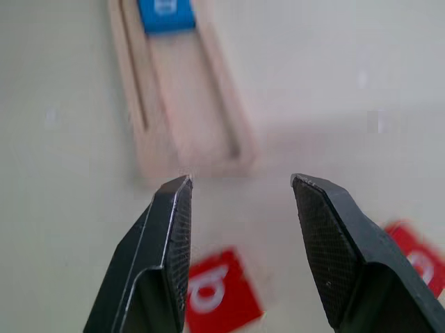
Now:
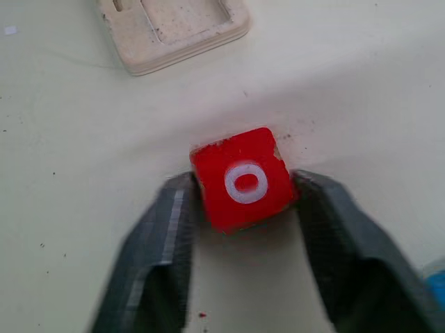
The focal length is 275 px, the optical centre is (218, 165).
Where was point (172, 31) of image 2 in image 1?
[187, 157]
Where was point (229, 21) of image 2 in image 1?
[237, 160]
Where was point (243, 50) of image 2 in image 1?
[244, 185]
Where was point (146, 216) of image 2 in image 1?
on the gripper
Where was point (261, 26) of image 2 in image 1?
[263, 163]
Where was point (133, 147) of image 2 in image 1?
hidden
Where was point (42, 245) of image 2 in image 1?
out of view
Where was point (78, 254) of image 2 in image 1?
out of view
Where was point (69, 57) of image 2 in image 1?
[96, 160]
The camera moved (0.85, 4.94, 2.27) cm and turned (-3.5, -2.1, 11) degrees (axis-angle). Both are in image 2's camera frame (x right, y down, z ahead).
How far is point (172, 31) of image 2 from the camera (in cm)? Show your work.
In image 1: (187, 157)
Lens distortion: small
Corrected for the turn = (187, 157) rotated by (3.5, 2.1, -11) degrees = (194, 145)
Parallax in y = 145 - 31 = 114 px
Pixels from centre = 145 - 165 = -20 px
Depth = (focal length · move down - pixels from centre · move ahead) / parallax = (275 · 4.94 - (-20) · 2.27) / 114 = (1358.5 - (-45.4)) / 114 = 1403.9 / 114 = 12.3 cm
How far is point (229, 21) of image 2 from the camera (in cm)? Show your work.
In image 1: (237, 160)
Lens distortion: small
Corrected for the turn = (237, 160) rotated by (3.5, 2.1, -11) degrees = (244, 139)
Parallax in y = 139 - 21 = 118 px
Pixels from centre = 139 - 165 = -26 px
Depth = (focal length · move down - pixels from centre · move ahead) / parallax = (275 · 4.94 - (-26) · 2.27) / 118 = (1358.5 - (-59.02)) / 118 = 1417.52 / 118 = 12.0 cm
